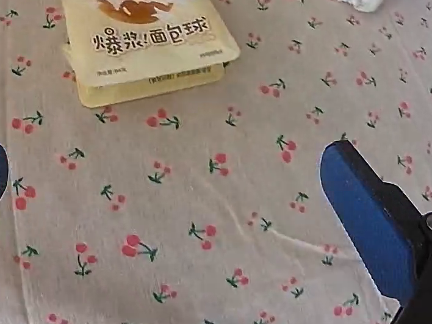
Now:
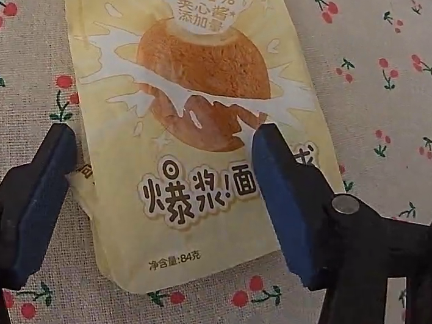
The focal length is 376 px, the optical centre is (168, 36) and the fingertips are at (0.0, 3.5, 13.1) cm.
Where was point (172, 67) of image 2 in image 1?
out of view
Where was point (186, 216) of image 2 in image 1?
[118, 50]
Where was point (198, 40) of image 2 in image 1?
out of view
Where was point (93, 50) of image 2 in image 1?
out of view
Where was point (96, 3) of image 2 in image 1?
out of view
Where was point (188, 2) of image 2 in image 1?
out of view
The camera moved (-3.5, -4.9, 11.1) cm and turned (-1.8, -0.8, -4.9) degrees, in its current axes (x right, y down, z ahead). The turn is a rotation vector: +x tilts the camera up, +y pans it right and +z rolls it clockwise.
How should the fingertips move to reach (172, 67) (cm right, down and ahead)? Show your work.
In image 1: out of view, so can't triangulate
Depth by eye ≈ 13.6 cm
Right of the camera = (x − centre x) × depth / focal length = (172 − 168) × 13.6 / 376 = 0.1 cm
Down from the camera = (y − centre y) × depth / focal length = (67 − 36) × 13.6 / 376 = 1.1 cm
From the fingertips = (right, down, depth) − fingertips = (0.1, 1.1, 13.6) − (0.0, 3.5, 13.1) = (0.1, -2.4, 0.5) cm
Between the fingers? no
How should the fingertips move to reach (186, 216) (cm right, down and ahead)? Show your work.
In image 1: (118, 50)
Lens distortion: too large to triangulate
Depth by eye ≈ 10.8 cm
Right of the camera ≈ 0.6 cm
Down from the camera ≈ 5.6 cm
From the fingertips = (right, down, depth) − fingertips = (0.6, 5.6, 10.8) − (0.0, 3.5, 13.1) = (0.6, 2.1, -2.3) cm
Between the fingers? maybe
